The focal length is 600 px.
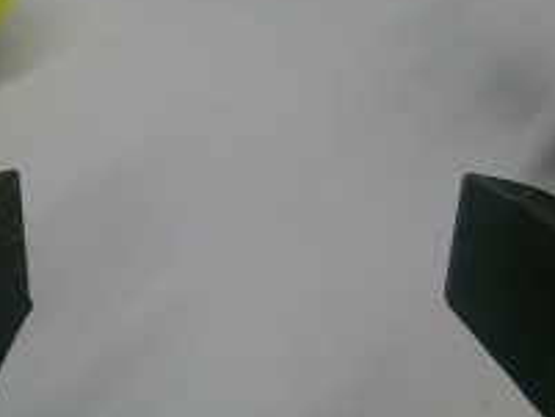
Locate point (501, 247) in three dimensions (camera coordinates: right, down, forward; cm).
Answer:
(3.3, 0.6, 9.6)

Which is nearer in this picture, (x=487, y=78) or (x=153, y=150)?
(x=153, y=150)

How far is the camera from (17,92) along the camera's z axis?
207 mm

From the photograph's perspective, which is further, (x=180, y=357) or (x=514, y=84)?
(x=514, y=84)

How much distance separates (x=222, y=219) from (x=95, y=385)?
0.075 metres

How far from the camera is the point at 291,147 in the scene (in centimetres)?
24.9

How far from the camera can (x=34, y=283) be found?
17.7 cm

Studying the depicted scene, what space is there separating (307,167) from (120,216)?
83 mm

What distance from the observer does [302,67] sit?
0.276m

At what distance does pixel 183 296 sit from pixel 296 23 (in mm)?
155

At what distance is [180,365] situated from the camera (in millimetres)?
185

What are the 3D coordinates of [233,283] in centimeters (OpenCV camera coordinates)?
(-1.6, 2.6, 20.7)

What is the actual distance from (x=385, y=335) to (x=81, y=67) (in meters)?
0.151

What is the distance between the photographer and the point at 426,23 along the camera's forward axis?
33.2cm

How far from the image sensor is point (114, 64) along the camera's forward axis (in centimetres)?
23.2

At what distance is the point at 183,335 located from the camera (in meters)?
0.190

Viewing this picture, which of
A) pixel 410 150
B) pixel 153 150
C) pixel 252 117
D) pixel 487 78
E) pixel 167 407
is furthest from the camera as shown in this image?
pixel 487 78

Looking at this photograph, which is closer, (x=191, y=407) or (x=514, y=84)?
(x=191, y=407)

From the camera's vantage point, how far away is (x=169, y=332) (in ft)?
0.617

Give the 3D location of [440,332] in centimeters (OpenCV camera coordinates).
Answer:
(5.9, 4.6, 23.4)

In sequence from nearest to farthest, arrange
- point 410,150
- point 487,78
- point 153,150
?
point 153,150 → point 410,150 → point 487,78

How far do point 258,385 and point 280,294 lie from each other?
0.111 feet
